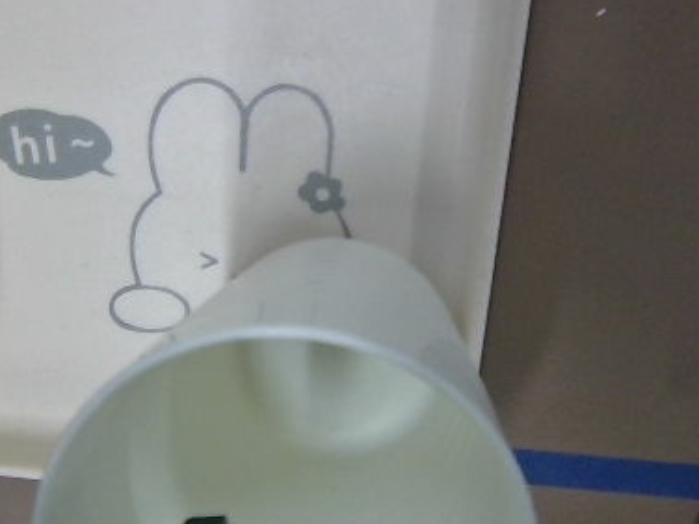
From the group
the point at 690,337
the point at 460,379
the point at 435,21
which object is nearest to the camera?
the point at 460,379

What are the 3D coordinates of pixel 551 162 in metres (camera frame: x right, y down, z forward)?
(0.046, -0.023, 0.196)

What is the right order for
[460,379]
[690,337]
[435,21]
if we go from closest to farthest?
[460,379], [435,21], [690,337]

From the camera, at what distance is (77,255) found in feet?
0.692

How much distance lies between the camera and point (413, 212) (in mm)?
200

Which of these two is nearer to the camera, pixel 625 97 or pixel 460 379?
pixel 460 379

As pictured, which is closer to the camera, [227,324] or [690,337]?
[227,324]

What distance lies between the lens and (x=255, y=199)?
0.666 feet

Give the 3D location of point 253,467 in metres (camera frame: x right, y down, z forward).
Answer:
(-0.022, 0.048, 0.205)

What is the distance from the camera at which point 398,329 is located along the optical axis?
13.9cm

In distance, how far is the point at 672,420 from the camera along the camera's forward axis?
0.213 metres

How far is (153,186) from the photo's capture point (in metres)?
0.204

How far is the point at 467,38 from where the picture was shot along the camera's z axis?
186 mm

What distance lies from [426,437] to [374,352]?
0.089 meters

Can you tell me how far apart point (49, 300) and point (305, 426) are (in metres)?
0.070

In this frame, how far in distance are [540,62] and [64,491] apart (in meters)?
0.128

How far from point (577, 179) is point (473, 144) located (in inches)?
1.03

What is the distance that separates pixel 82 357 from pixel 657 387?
14.3 cm

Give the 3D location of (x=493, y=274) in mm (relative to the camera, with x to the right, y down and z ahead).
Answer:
(35, 3, 205)

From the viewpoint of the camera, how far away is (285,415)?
0.720 ft

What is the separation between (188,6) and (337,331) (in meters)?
0.098

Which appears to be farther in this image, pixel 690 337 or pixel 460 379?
pixel 690 337

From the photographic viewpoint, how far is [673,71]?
0.187 m
